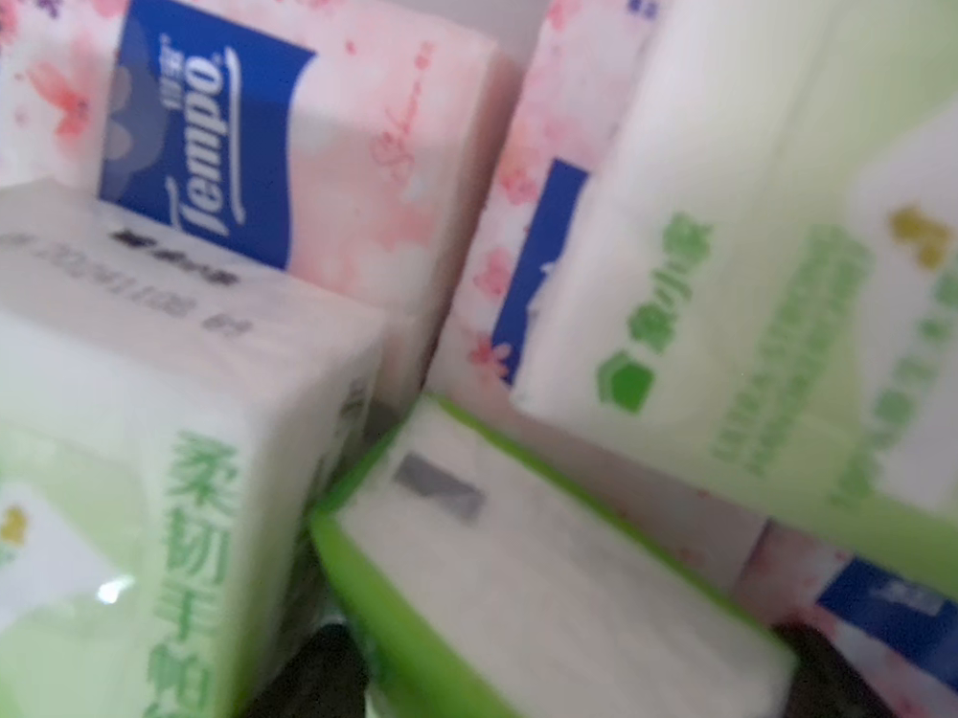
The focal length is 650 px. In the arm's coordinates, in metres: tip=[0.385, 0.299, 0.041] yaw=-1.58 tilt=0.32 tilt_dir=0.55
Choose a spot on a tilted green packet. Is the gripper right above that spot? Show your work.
Tilted green packet: pixel (538, 590)
Spot straight below the gripper: (565, 649)
Offset right in the picture ~ 0.000 m
Offset up in the picture ~ 0.020 m
Picture right, in the arm's axes = (cos(yaw), sin(yaw)) = (cos(-1.58), sin(-1.58)) = (-0.009, -1.000)
Picture up, in the arm's axes = (-sin(yaw), cos(yaw)) = (1.000, -0.009)
Move = offset right * picture right + offset up * picture up = 0.000 * (-0.009, -1.000) + 0.020 * (1.000, -0.009) = (0.020, 0.000) m
Goal = tip + move = (0.385, 0.299) + (0.020, 0.000) = (0.405, 0.299) m
Length of the move = sqrt(0.020**2 + 0.000**2) = 0.02000 m
Lined up (within 0.02 m)? 0.02000 >= 0.02, so no
